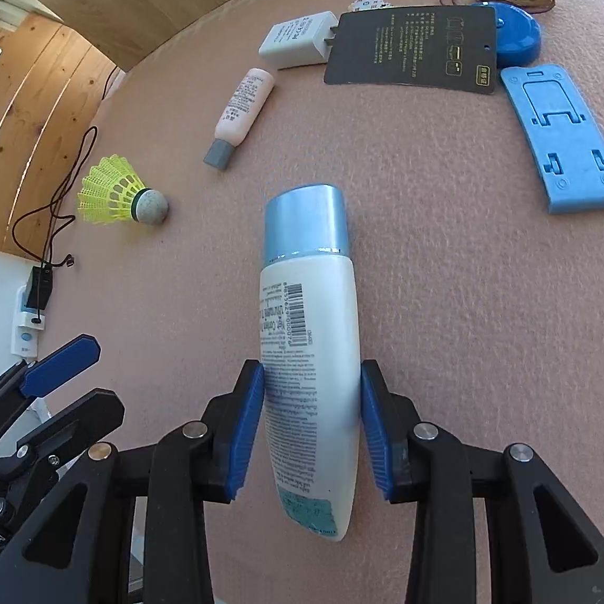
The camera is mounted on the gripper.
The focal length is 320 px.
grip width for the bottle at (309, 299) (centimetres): 3.5
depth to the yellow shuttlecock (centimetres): 20.8
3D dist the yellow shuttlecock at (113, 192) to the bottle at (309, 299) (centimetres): 19.4
